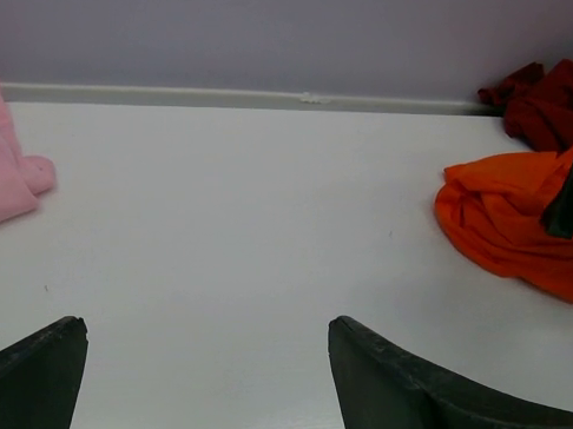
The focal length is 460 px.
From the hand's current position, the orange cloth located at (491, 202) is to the right.
